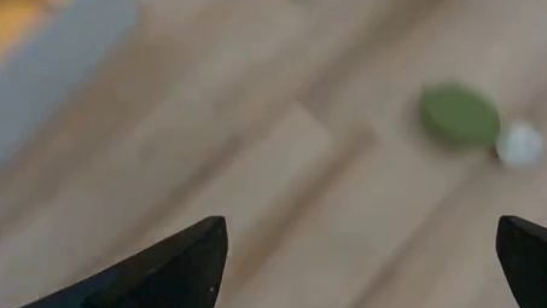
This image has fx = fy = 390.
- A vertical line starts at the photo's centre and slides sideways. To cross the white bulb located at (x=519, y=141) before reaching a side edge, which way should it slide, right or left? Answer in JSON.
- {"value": "right"}
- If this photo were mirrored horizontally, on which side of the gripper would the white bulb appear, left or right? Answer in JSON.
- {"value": "left"}
